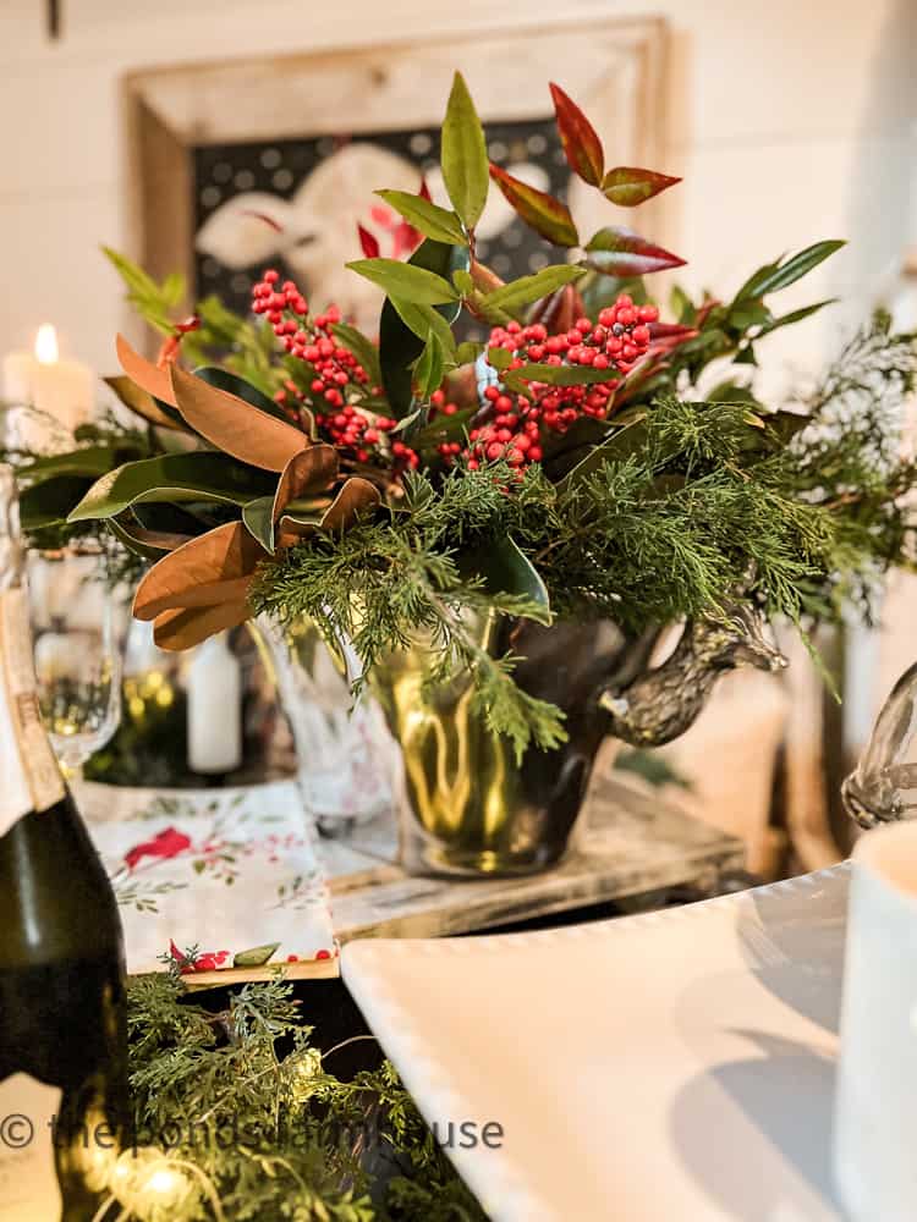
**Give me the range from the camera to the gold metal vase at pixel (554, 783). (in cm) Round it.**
~83cm

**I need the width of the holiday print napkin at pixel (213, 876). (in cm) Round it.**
~18cm

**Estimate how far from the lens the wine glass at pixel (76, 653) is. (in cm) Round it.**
~93cm

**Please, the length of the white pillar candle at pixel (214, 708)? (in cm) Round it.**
~13cm

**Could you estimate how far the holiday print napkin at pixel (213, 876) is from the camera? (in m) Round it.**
~0.83m

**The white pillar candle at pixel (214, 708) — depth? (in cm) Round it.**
~116cm

